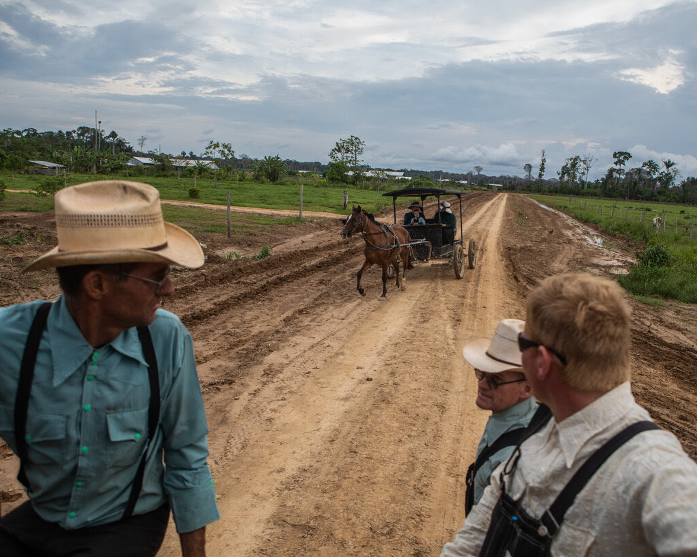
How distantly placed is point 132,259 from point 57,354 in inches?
16.1

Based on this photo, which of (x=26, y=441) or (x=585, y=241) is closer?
(x=26, y=441)

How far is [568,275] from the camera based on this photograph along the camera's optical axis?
4.67ft

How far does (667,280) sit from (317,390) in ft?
32.5

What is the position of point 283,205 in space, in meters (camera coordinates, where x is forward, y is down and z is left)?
(28.26, -4.23, 3.75)

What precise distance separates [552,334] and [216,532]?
295cm

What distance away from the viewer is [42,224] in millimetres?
16234

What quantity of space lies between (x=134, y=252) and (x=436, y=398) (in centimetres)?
426

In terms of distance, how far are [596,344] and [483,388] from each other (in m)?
1.21

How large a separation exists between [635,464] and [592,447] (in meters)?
0.14

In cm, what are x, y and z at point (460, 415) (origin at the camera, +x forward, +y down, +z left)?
(498, 140, -114)

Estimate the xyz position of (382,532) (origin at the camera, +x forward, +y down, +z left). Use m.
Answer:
(3.35, 1.75, -0.23)

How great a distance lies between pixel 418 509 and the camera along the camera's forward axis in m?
3.58

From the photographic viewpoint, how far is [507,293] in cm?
1054

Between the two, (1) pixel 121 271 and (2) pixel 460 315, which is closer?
(1) pixel 121 271

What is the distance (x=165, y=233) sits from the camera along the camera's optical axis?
1957 millimetres

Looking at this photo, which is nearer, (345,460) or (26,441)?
(26,441)

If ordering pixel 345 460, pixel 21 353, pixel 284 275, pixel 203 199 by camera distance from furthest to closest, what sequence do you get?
1. pixel 203 199
2. pixel 284 275
3. pixel 345 460
4. pixel 21 353

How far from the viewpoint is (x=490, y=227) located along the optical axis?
79.0 feet

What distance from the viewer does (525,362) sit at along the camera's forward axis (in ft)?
4.72

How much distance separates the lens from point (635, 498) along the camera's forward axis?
3.62ft

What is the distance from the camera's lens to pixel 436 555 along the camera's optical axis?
10.3 feet

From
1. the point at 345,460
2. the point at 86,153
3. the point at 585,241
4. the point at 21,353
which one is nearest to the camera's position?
the point at 21,353
